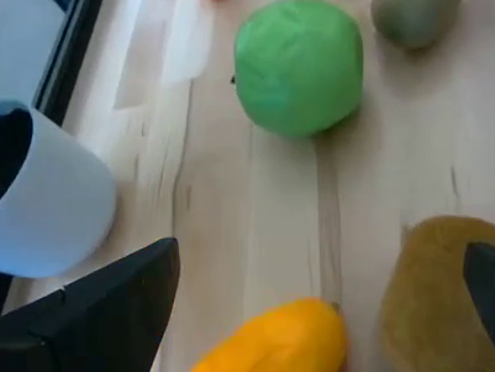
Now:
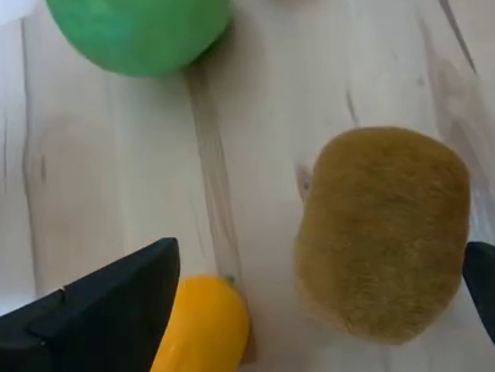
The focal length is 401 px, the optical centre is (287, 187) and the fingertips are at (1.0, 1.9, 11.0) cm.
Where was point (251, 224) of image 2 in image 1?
[355, 264]
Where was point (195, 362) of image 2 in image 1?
[308, 366]
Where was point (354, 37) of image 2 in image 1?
[463, 126]
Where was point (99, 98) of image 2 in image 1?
[243, 148]
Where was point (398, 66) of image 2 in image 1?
out of view
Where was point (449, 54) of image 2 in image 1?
out of view
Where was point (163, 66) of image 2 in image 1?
[304, 129]
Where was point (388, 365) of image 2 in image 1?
out of view
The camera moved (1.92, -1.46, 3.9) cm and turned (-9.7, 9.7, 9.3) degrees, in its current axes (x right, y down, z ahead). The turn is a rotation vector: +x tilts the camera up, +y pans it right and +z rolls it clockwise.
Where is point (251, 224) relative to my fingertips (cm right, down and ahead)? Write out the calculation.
In image 1: (355, 264)
Lens distortion: small
Without the rotation = (355, 264) rotated by (9.7, -9.7, -9.3) degrees = (292, 189)
Disparity in x = 292 - 251 = 41 px
Pixels from centre = 292 - 287 = 5 px
Depth = (focal length * move right - pixels from centre * move ahead) / disparity = (401 * 1.92 - 5 * 3.9) / 41 = (769.92 - 19.5) / 41 = 750.42 / 41 = 18.3 cm
Right of the camera = (x - centre x) * depth / focal length = (251 - 287) * 18.3 / 401 = -1.6 cm
Down from the camera = (y - centre y) * depth / focal length = (224 - 187) * 18.3 / 401 = 1.7 cm
Offset = (right, down, depth) - fingertips = (-1.6, 1.7, 18.3) - (1.0, 1.9, 11.0) = (-2.6, -0.2, 7.3) cm
Between the fingers? no
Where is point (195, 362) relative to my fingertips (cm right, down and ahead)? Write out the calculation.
In image 1: (308, 366)
Lens distortion: small
Without the rotation = (308, 366) rotated by (9.7, -9.7, -9.3) degrees = (263, 290)
Disparity in y = 290 - 362 = -72 px
Pixels from centre = 290 - 187 = 103 px
Depth = (focal length * move down - pixels from centre * move ahead) / disparity = (401 * (-1.46) - 103 * 3.9) / (-72) = (-585.46 - 401.7) / (-72) = -987.16 / (-72) = 13.7 cm
Right of the camera = (x - centre x) * depth / focal length = (195 - 287) * 13.7 / 401 = -3.1 cm
Down from the camera = (y - centre y) * depth / focal length = (362 - 187) * 13.7 / 401 = 6.0 cm
Offset = (right, down, depth) - fingertips = (-3.1, 6.0, 13.7) - (1.0, 1.9, 11.0) = (-4.1, 4.1, 2.7) cm
Between the fingers? no
